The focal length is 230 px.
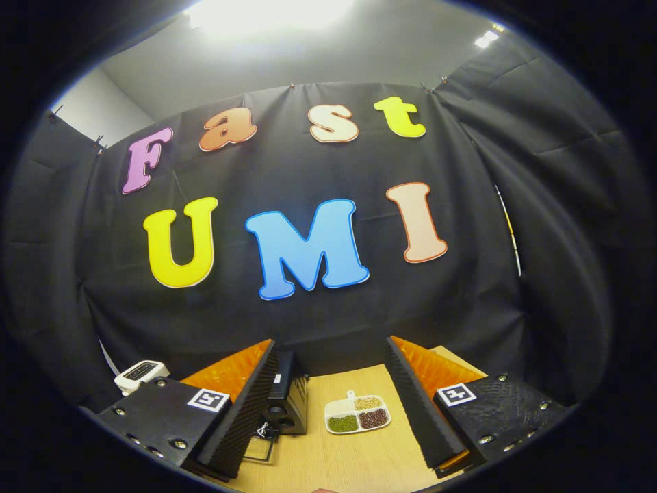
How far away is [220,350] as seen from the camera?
603mm

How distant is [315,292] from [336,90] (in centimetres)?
91.4

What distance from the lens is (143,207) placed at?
0.59m

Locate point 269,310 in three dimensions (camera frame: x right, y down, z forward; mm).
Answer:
(-180, 224, 632)

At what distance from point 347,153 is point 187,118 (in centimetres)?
71.8

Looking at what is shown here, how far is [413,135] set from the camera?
0.69 meters

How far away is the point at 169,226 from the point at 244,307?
407 mm

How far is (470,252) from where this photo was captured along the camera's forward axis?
2.187 ft

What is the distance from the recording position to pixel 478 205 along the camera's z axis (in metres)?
0.65

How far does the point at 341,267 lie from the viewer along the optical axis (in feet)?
2.14

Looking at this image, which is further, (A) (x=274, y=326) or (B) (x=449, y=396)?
(A) (x=274, y=326)

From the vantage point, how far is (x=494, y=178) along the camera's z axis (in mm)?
632

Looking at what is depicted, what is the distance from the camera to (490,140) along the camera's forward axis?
578 millimetres

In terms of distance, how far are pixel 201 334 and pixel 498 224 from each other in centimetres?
116.4

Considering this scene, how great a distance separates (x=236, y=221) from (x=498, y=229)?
3.051ft

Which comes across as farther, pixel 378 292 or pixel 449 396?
pixel 378 292

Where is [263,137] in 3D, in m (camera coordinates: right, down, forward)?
(-0.228, -0.435, 0.659)

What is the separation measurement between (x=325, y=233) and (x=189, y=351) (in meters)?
0.68

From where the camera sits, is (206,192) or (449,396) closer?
(449,396)

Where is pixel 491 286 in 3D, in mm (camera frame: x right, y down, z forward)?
(611, 165, 638)

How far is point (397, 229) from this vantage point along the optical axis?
668mm
